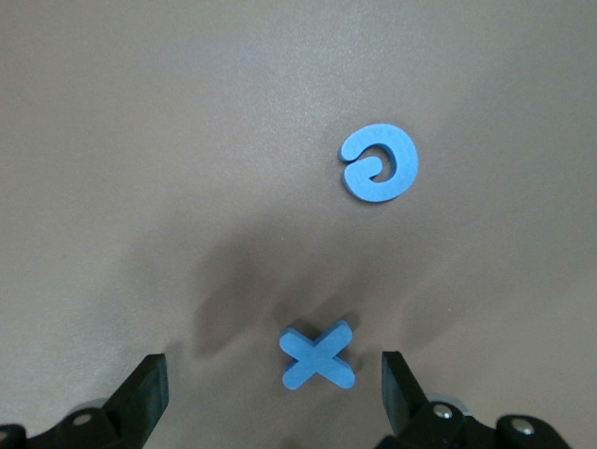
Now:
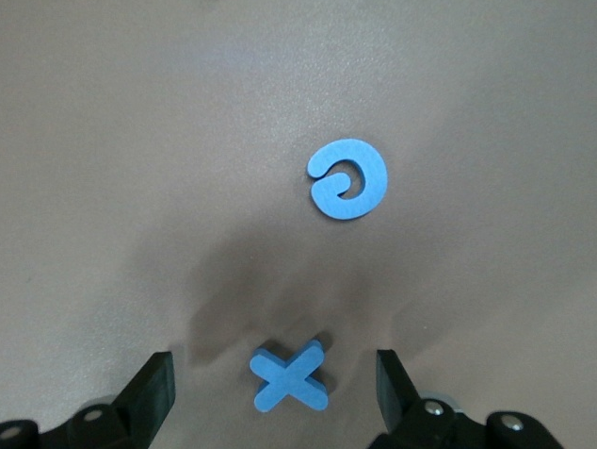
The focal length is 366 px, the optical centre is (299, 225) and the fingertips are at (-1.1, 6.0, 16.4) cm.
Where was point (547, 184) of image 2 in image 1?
[570, 172]
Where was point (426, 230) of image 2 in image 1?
[452, 215]
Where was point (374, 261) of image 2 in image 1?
[401, 244]
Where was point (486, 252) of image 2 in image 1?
[510, 237]
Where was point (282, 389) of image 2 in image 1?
[310, 367]
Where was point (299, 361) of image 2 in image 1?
[328, 340]
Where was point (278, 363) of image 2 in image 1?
[307, 342]
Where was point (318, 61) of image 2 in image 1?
[353, 48]
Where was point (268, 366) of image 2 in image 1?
[297, 344]
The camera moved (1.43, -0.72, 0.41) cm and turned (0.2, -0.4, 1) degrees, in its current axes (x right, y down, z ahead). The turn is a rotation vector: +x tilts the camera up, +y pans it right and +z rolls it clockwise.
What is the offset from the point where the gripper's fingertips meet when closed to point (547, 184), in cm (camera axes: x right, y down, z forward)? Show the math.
In image 1: (570, 172)
Lens distortion: small
With the camera's turn undone = (570, 172) rotated by (-0.2, 0.4, -1) degrees = (573, 168)
Parallax in x = 573 - 547 = 26 px
Pixels from centre = 573 - 299 = 274 px
Depth = (focal length * move right - pixels from centre * move ahead) / parallax = (366 * 1.43 - 274 * 0.41) / 26 = (523.38 - 112.34) / 26 = 411.04 / 26 = 15.8 cm
Right of the camera = (x - centre x) * depth / focal length = (547 - 299) * 15.8 / 366 = 10.7 cm
Down from the camera = (y - centre y) * depth / focal length = (184 - 225) * 15.8 / 366 = -1.8 cm
From the fingertips = (right, down, depth) - fingertips = (10.7, -1.8, 15.8) - (-1.1, 6.0, 16.4) = (11.8, -7.8, -0.6) cm
Between the fingers? no
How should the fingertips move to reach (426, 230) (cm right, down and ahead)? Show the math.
In image 1: (452, 215)
Lens distortion: small
With the camera's turn undone = (452, 215) rotated by (-0.2, 0.4, -1) degrees = (455, 214)
Parallax in x = 455 - 426 = 29 px
Pixels from centre = 455 - 299 = 156 px
Depth = (focal length * move right - pixels from centre * move ahead) / parallax = (366 * 1.43 - 156 * 0.41) / 29 = (523.38 - 63.96) / 29 = 459.42 / 29 = 15.8 cm
Right of the camera = (x - centre x) * depth / focal length = (426 - 299) * 15.8 / 366 = 5.5 cm
Down from the camera = (y - centre y) * depth / focal length = (230 - 225) * 15.8 / 366 = 0.2 cm
From the fingertips = (right, down, depth) - fingertips = (5.5, 0.2, 15.8) - (-1.1, 6.0, 16.4) = (6.6, -5.8, -0.6) cm
Between the fingers? no
